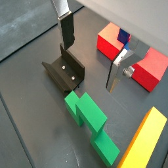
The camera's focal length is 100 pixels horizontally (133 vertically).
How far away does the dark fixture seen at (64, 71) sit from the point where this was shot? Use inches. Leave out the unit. 14.5
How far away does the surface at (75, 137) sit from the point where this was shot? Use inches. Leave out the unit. 10.9
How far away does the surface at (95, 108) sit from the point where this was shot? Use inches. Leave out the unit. 8.1
